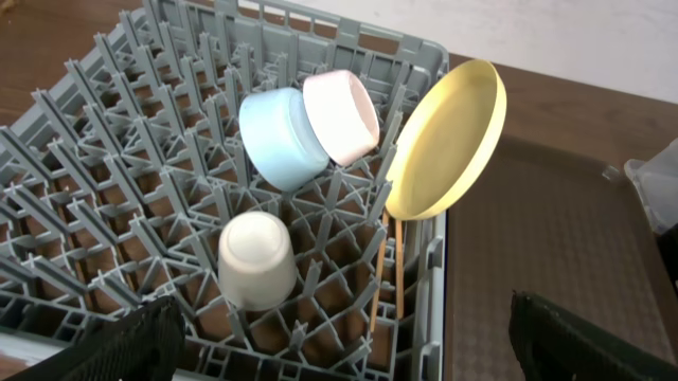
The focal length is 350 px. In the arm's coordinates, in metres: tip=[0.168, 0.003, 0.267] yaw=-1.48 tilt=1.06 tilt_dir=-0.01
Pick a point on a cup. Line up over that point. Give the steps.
Cup: pixel (256, 259)
Spot straight below the gripper: below the image
Offset right in the image: about -0.038 m
Offset up in the image: about 0.084 m
Image right, in the arm's axes = (cos(yaw), sin(yaw)) = (cos(-1.48), sin(-1.48)) = (0.091, -0.996)
Image up, in the arm's axes = (-sin(yaw), cos(yaw)) = (0.996, 0.091)
Move = offset right * image right + offset up * image up = -0.038 * (0.091, -0.996) + 0.084 * (0.996, 0.091) = (0.080, 0.045) m
New position = tip + move = (0.168, 0.003) + (0.080, 0.045) = (0.248, 0.048) m
Distance to move = sqrt(0.080^2 + 0.045^2) = 0.092 m
Lined up already (within 0.02 m)? 0.092 >= 0.02, so no
